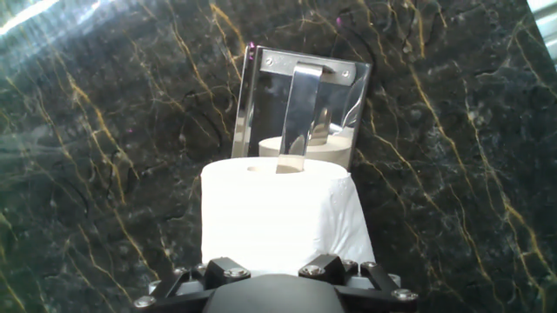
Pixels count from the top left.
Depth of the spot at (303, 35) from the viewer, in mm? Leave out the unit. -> 325
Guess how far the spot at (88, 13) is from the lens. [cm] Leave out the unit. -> 34.4
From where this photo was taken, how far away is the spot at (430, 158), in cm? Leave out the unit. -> 32.9
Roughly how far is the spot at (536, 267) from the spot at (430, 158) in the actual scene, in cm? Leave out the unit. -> 12.9
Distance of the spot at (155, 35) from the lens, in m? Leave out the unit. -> 0.340
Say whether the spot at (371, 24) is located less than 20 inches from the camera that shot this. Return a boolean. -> True
